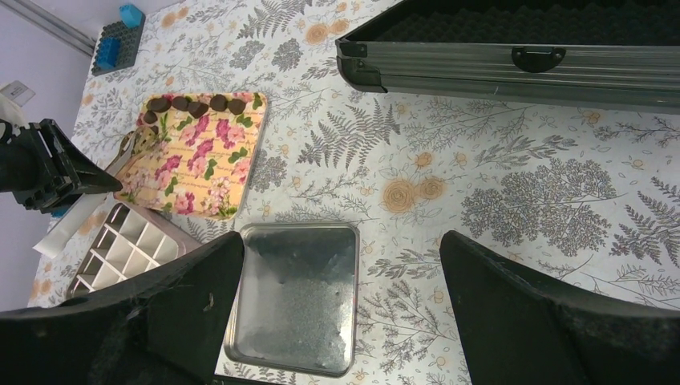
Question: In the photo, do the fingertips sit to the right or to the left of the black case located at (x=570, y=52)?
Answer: left

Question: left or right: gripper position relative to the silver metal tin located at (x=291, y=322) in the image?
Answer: right

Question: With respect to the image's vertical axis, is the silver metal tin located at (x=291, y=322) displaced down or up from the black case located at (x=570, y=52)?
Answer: down

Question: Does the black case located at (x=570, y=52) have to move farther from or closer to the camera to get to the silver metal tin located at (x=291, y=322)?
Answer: farther

